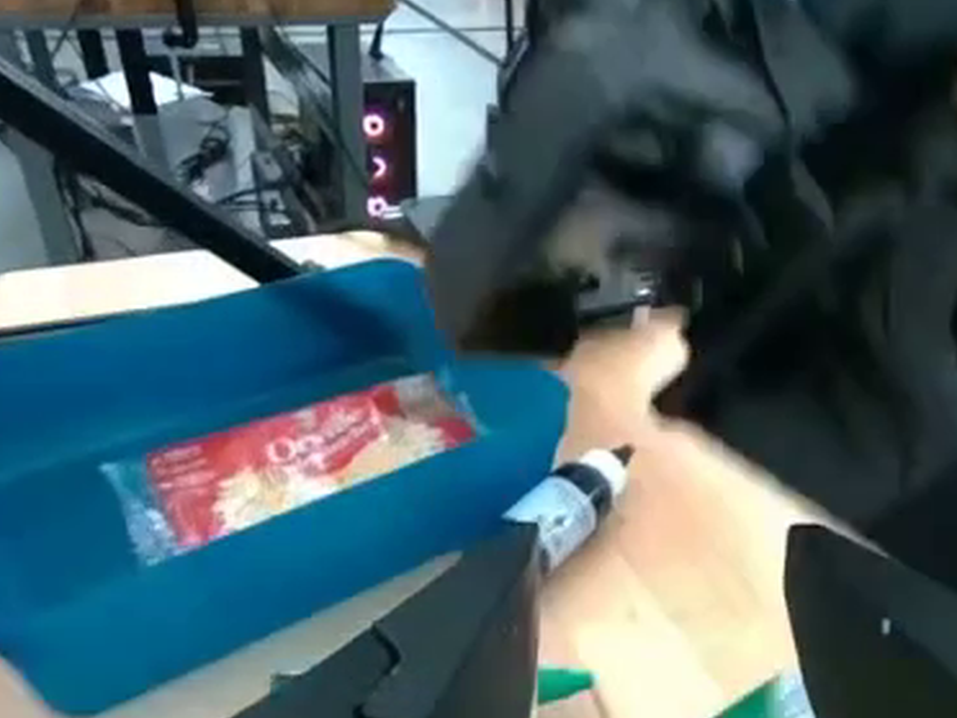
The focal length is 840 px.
**For the next grasp on the green cap at (x=562, y=683), shift left or shift right? Tell me briefly.**
Left for the green cap at (x=562, y=683).

**if the hand moves 400 millimeters straight ahead, does it still fall short of the green cap at (x=562, y=683)
Return a boolean.**
false

**Tell me the up/down offset of the green cap at (x=562, y=683) relative to the end effector's line of sight in the wrist image. Answer in millimeters. Tell me briefly.**
About 167 millimeters down.

